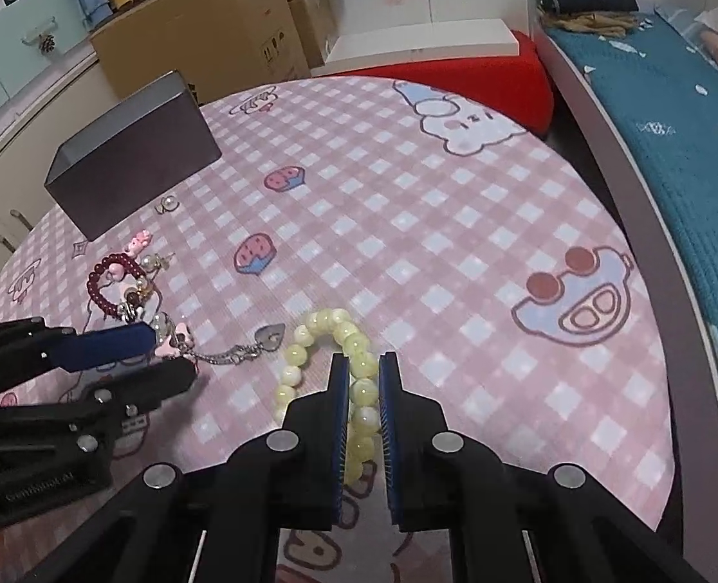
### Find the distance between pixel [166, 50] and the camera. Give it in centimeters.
It's roughly 74.8 cm from the lens.

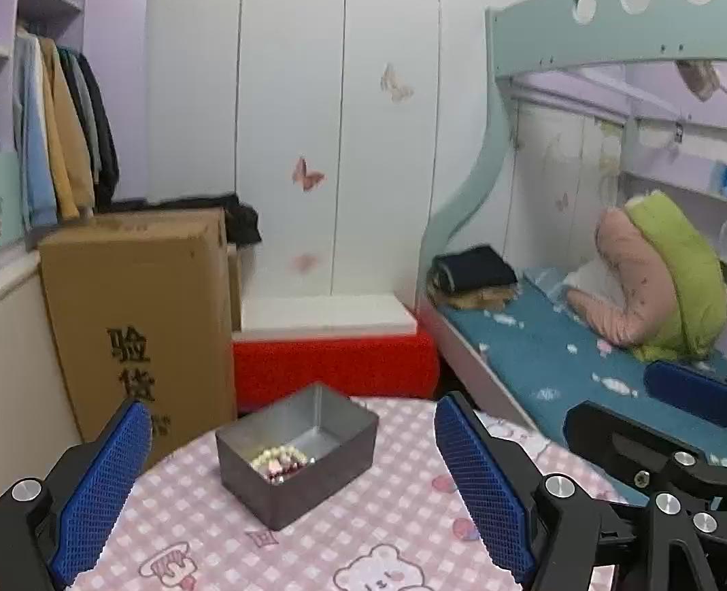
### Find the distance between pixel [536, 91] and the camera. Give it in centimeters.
It's roughly 163.8 cm from the lens.

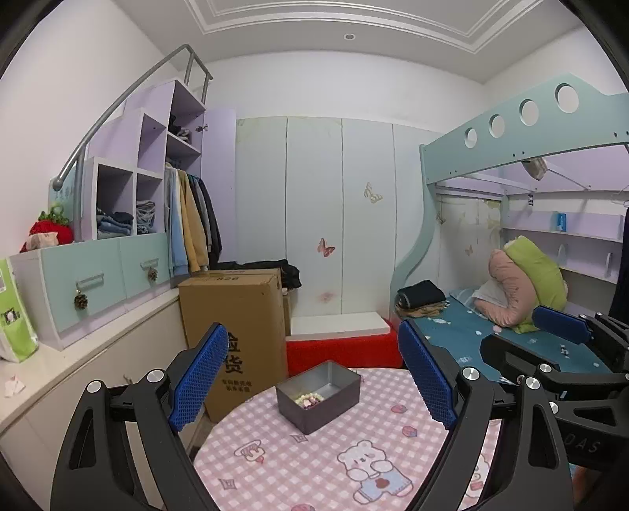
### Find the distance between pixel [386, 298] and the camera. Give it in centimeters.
It's roughly 179.4 cm from the lens.

